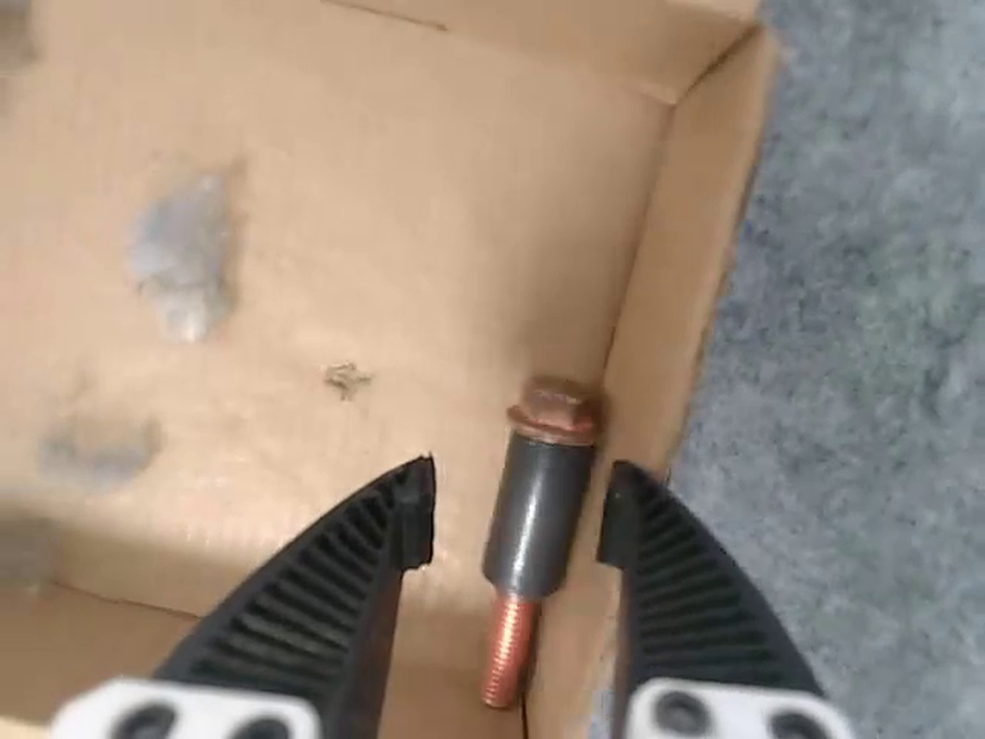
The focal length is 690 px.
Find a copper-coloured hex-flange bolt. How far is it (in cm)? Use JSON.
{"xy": [556, 419], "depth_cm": 15.1}
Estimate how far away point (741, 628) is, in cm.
8.8
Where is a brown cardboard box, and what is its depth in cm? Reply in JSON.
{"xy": [490, 196], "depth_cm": 15.8}
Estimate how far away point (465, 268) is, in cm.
16.1
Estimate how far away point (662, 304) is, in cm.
14.0
